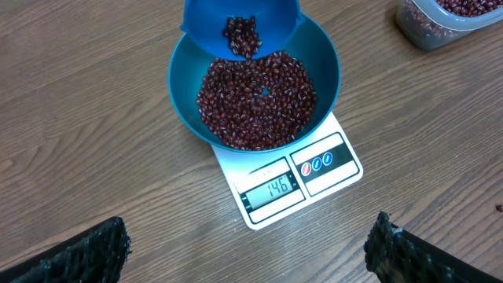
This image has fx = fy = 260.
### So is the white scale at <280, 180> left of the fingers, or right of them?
right

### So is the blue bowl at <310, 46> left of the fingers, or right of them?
right

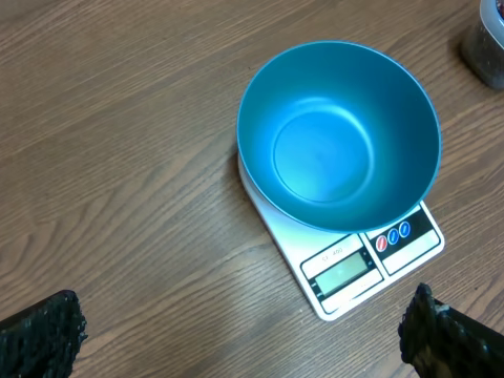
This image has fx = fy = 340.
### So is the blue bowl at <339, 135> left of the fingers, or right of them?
right

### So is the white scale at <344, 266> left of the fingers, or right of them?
right

